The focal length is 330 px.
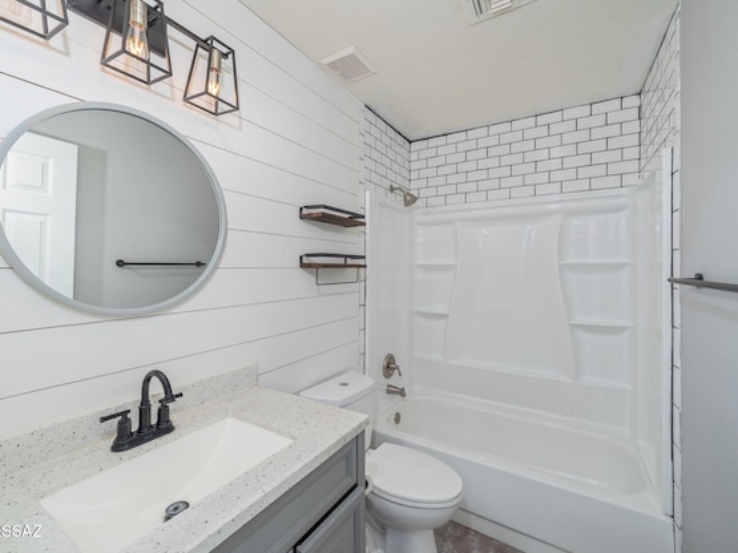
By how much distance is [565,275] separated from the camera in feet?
7.77

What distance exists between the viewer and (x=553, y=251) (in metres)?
2.38

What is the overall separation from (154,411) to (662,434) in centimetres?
209

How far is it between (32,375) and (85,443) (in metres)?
0.24

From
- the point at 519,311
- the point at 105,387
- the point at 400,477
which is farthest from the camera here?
the point at 519,311

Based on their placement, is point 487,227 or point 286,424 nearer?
point 286,424

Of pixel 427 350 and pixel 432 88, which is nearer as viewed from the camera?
pixel 432 88

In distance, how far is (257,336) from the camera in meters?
1.44

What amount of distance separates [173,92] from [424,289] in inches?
85.8

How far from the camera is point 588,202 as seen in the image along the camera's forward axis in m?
2.26

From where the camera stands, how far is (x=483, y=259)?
2.60 metres

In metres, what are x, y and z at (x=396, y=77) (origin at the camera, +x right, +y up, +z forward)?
(0.16, 1.18, 1.93)

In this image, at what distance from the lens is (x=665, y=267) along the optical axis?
157 cm

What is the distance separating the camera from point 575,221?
2.34 m

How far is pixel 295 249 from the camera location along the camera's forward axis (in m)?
1.66

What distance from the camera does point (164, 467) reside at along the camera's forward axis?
897 millimetres

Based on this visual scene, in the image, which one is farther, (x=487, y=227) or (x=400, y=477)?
(x=487, y=227)

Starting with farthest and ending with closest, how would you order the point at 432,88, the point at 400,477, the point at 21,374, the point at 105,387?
the point at 432,88, the point at 400,477, the point at 105,387, the point at 21,374

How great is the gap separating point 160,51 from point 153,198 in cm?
51

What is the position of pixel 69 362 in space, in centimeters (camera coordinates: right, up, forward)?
(-83, -24, 86)

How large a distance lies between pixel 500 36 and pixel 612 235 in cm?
145

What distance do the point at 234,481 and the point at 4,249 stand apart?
0.79m

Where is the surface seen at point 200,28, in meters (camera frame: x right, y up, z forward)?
(-0.65, 0.95, 1.20)
